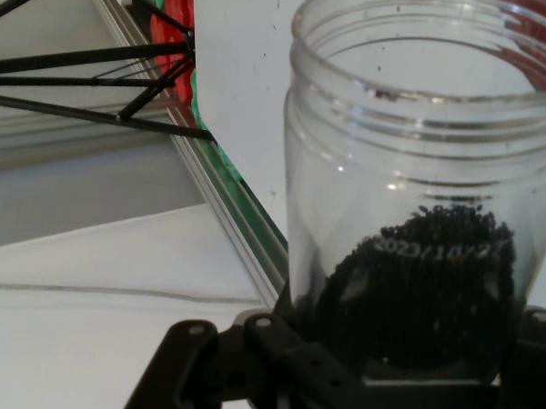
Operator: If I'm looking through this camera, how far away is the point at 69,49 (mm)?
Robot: It's 1524 millimetres away.
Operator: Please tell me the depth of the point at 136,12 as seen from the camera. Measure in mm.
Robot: It's about 1539 millimetres away.
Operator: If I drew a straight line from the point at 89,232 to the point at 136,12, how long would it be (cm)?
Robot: Around 83.7 centimetres.
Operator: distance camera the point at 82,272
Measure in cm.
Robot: Approximately 86.9 centimetres.
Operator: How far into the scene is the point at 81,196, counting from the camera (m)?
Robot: Maybe 1.019 metres.
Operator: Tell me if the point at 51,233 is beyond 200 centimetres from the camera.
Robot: No.
